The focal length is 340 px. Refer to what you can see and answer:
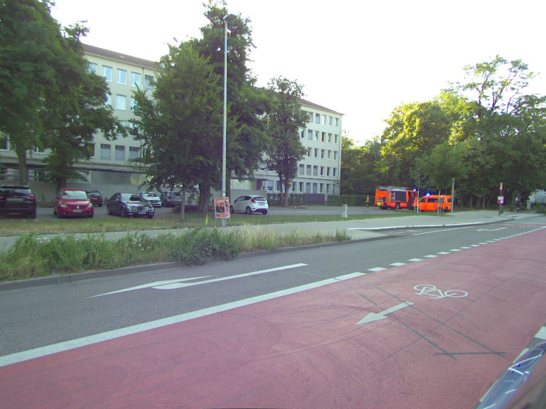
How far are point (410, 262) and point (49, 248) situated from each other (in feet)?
26.6

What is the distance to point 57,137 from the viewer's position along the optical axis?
1090 inches

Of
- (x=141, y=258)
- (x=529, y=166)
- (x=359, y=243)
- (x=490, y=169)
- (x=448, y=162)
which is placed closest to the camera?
(x=141, y=258)

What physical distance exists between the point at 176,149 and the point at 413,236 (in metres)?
12.7

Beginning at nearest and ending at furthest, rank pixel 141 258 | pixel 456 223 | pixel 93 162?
pixel 141 258 → pixel 456 223 → pixel 93 162

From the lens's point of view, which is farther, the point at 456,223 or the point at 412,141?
the point at 412,141

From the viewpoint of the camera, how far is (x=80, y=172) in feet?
106

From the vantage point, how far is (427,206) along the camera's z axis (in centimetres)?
4498

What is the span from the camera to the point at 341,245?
38.2 feet

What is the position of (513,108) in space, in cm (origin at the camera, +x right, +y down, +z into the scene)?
(3214, -1241, 4803)

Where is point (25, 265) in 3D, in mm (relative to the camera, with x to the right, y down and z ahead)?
(-4594, 1090, 5968)

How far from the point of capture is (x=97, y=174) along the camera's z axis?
3316 centimetres

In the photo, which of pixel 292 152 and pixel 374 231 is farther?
pixel 292 152

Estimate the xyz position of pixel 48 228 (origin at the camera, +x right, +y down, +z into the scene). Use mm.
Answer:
(-7601, 781, 10969)

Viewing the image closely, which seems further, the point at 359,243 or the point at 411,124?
the point at 411,124

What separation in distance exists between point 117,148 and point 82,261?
4061 cm

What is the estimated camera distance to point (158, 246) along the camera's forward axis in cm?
821

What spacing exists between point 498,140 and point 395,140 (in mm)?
19472

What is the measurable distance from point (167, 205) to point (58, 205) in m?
16.0

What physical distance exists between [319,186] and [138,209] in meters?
50.0

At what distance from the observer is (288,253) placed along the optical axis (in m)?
9.76

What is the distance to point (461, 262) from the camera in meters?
8.75

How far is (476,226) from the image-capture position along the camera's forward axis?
70.5 feet
